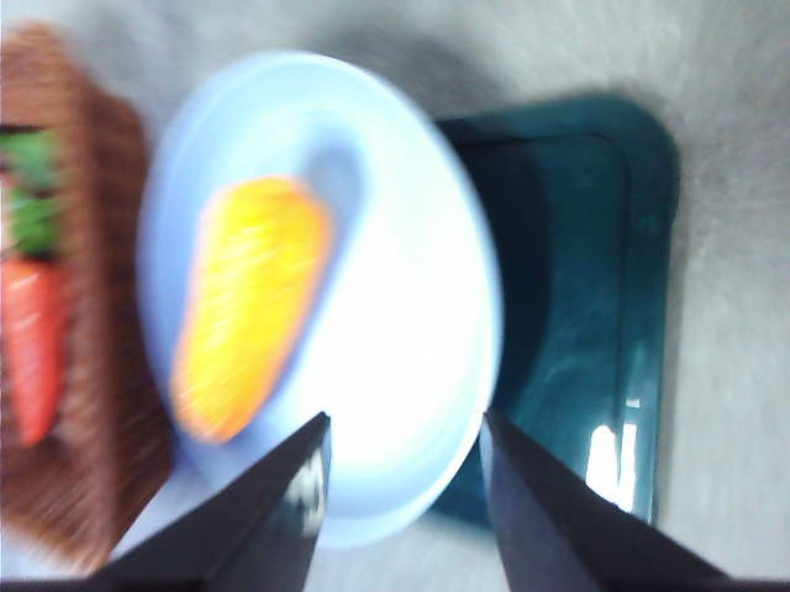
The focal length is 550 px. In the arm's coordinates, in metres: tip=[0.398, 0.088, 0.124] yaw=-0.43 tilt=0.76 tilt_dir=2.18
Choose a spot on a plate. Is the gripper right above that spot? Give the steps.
Plate: at (396, 357)
Spot straight below the gripper: (567, 379)
Offset right in the image ≈ -0.070 m
Offset up in the image ≈ 0.002 m
Image right, in the arm's axes = (cos(yaw), sin(yaw)) = (cos(-0.43), sin(-0.43)) = (0.909, -0.417)
Image up, in the arm's axes = (-sin(yaw), cos(yaw)) = (0.417, 0.909)
Move = offset right × image right + offset up × image up = -0.070 × (0.909, -0.417) + 0.002 × (0.417, 0.909) = (-0.063, 0.031) m
Goal = tip + move = (0.398, 0.088) + (-0.063, 0.031) = (0.335, 0.119) m
Length of the move = √((-0.063)² + 0.031²) = 0.070 m
Lined up (within 0.02 m)? 0.070 ≥ 0.02, so no
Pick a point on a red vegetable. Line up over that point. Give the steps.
Red vegetable: at (33, 311)
Spot straight below the gripper: (567, 379)
Offset right in the image ≈ -0.318 m
Offset up in the image ≈ 0.012 m
Image right, in the arm's axes = (cos(yaw), sin(yaw)) = (cos(-0.43), sin(-0.43)) = (0.909, -0.417)
Image up, in the arm's axes = (-sin(yaw), cos(yaw)) = (0.417, 0.909)
Move = offset right × image right + offset up × image up = -0.318 × (0.909, -0.417) + 0.012 × (0.417, 0.909) = (-0.284, 0.144) m
Goal = tip + move = (0.398, 0.088) + (-0.284, 0.144) = (0.114, 0.232) m
Length of the move = √((-0.284)² + 0.144²) = 0.318 m
Already lined up (within 0.02 m)? 0.318 ≥ 0.02, so no
